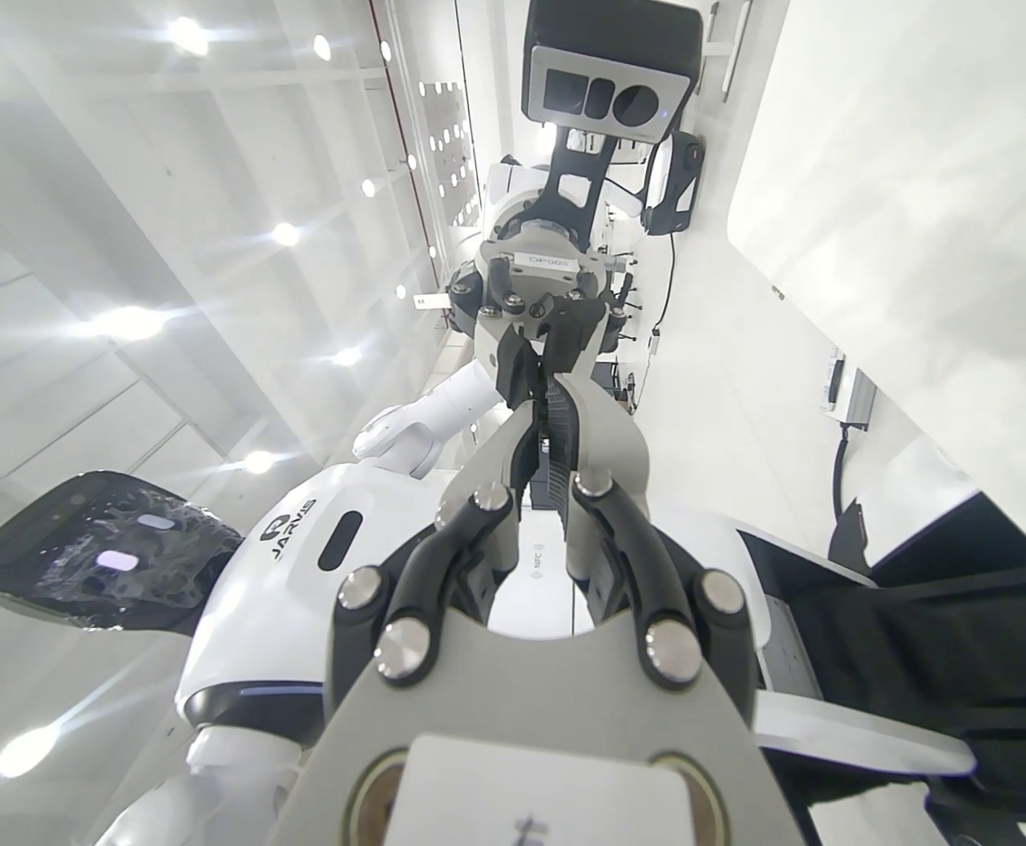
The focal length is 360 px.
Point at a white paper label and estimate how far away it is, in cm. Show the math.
Pixel: (529, 259)
Edge pixels: (514, 258), (579, 267)
Size in pixels = √((579 − 514)² + (267 − 258)²) = 66 px
Real size ≈ 3.5 cm
Depth = focal length × real size ÷ size in pixels = 360 × 3.5 ÷ 66 = 19.1 cm
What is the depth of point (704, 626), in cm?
6.5
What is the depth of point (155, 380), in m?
3.511
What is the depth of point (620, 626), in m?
0.063
